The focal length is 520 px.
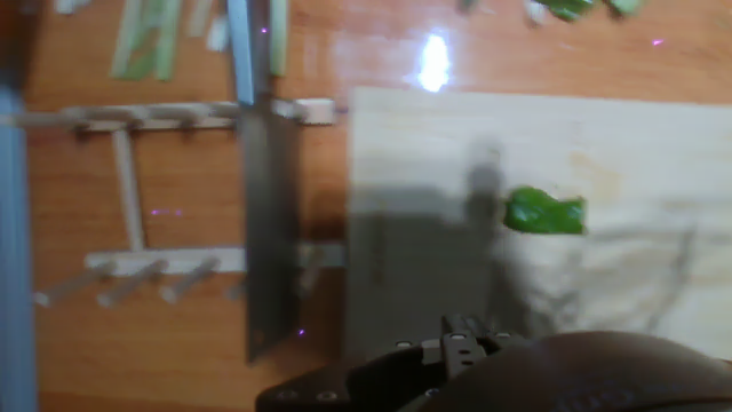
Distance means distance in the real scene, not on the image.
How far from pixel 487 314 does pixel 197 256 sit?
0.244 m

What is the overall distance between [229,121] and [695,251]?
38.8 cm

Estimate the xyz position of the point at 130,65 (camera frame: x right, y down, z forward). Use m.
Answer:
(-0.194, -0.114, 0.416)

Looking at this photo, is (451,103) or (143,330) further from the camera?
(143,330)

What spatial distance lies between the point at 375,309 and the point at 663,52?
0.307m

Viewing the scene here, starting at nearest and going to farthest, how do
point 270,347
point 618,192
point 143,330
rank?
point 270,347 → point 618,192 → point 143,330

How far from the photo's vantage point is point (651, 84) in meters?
0.411

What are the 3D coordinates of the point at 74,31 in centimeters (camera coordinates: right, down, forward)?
(-23.8, -14.1, 41.3)

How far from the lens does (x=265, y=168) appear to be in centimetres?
36.1

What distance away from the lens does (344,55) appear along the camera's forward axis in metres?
0.413

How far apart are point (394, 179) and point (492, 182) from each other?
0.078 metres

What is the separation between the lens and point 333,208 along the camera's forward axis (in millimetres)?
431

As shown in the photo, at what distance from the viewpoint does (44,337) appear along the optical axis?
1.505ft

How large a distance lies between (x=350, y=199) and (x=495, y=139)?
0.407 feet

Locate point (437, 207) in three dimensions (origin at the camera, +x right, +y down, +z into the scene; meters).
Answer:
(0.051, 0.000, 0.414)

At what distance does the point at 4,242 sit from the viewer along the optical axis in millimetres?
446

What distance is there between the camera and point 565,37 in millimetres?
407

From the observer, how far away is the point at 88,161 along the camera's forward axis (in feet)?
1.415

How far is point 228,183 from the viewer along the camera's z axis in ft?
1.415

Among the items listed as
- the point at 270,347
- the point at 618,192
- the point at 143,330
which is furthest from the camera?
the point at 143,330

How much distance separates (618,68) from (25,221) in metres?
0.505

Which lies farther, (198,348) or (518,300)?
(198,348)

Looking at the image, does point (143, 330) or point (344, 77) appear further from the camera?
point (143, 330)
